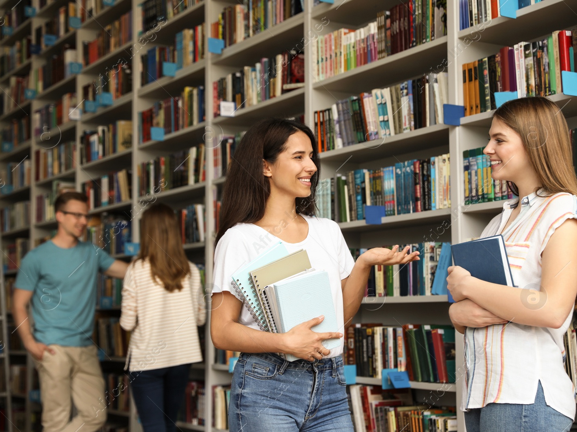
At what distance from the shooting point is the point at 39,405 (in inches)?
219

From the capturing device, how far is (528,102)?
1.57m

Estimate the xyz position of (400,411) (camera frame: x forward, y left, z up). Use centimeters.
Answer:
(276, -49, -87)

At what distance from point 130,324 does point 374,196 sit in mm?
1452

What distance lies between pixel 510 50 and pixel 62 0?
4.69 metres

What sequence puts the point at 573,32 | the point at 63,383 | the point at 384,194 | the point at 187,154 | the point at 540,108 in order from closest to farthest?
the point at 540,108, the point at 573,32, the point at 384,194, the point at 63,383, the point at 187,154

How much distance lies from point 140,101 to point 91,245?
1.39 metres

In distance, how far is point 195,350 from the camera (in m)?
3.33

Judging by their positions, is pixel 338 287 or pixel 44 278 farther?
pixel 44 278

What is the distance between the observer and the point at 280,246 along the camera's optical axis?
1.50m

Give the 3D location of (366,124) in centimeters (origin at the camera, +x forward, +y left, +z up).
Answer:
(299, -37, 44)

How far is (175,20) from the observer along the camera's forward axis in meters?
4.33

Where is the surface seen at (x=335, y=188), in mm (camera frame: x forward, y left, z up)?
(3142, -234, 138)

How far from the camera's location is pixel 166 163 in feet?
14.3

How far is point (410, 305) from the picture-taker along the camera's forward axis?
3.14 m

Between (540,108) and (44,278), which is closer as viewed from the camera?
(540,108)

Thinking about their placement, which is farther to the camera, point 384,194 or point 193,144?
point 193,144

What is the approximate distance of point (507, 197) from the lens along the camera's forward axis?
2364 mm

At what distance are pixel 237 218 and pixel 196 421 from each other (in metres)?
2.70

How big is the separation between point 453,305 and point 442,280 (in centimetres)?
112

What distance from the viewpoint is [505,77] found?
2.39 metres

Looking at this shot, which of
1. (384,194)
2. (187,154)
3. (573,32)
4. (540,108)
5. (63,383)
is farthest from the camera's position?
(187,154)

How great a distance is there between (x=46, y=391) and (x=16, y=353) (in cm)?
291
